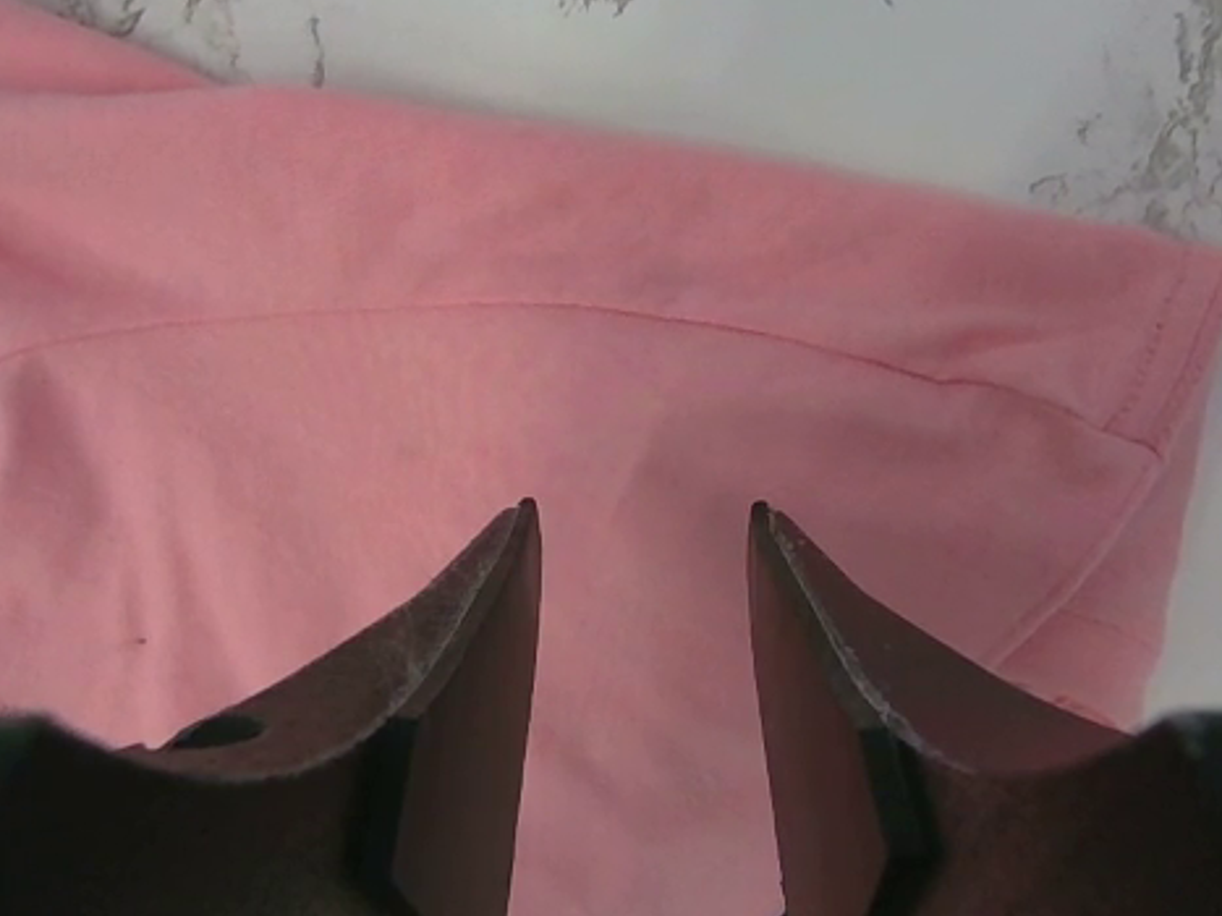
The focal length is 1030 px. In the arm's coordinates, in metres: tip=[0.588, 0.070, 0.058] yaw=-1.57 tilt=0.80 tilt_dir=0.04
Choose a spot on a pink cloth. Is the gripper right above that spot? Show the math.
Pink cloth: at (192, 359)
Where the gripper would land: (649, 498)
Gap right in the picture ≈ -0.086 m
Gap up in the picture ≈ 0.024 m
Picture right, in the arm's axes = (cos(yaw), sin(yaw)) = (cos(-1.57), sin(-1.57)) = (0.001, -1.000)
Picture up, in the arm's axes = (-sin(yaw), cos(yaw)) = (1.000, 0.001)
Move = gap right * picture right + gap up * picture up = -0.086 * (0.001, -1.000) + 0.024 * (1.000, 0.001) = (0.024, 0.086) m
Target = tip + move = (0.588, 0.070) + (0.024, 0.086) = (0.612, 0.156) m
Distance to move = sqrt(0.024^2 + 0.086^2) = 0.089 m
Lined up (within 0.02 m)? 0.089 >= 0.02, so no
